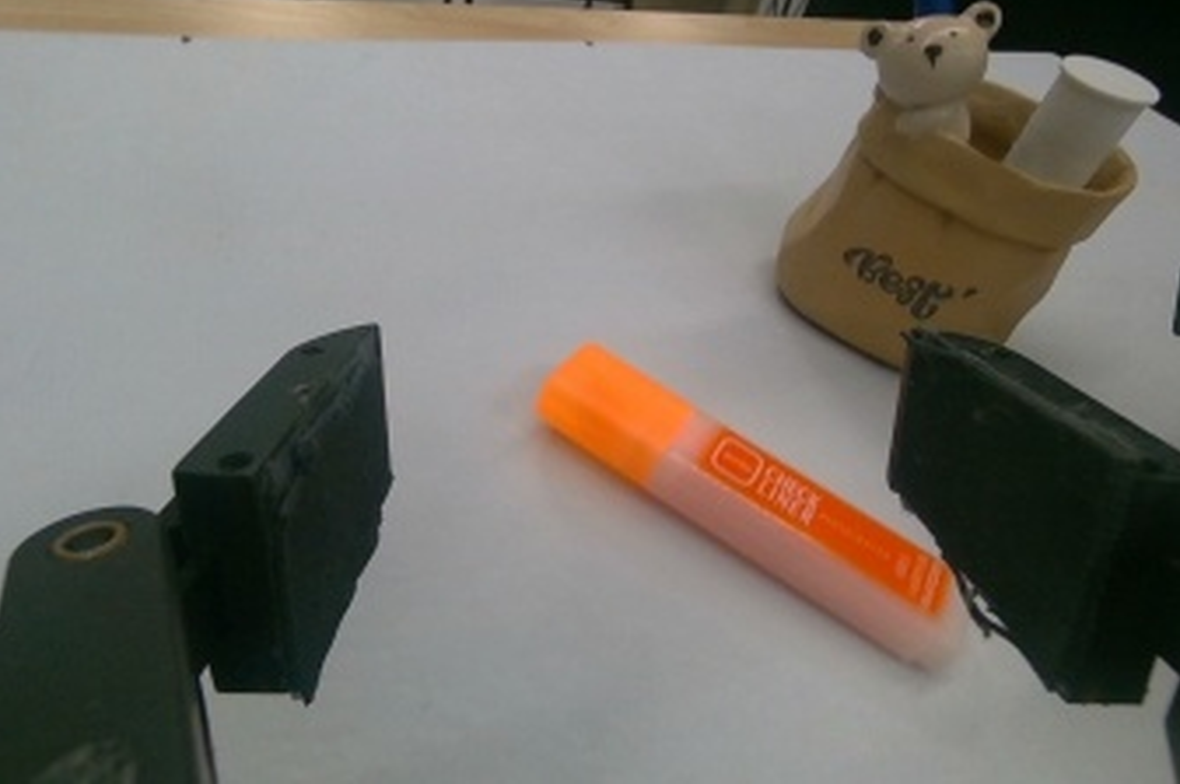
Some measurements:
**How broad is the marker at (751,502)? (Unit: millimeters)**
25 millimeters.

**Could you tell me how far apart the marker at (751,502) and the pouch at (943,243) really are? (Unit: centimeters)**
10.4 centimeters.

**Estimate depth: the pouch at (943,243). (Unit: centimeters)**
22.3 centimeters.

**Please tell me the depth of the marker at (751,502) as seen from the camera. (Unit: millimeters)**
183 millimeters.

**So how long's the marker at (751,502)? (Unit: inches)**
4.5 inches.

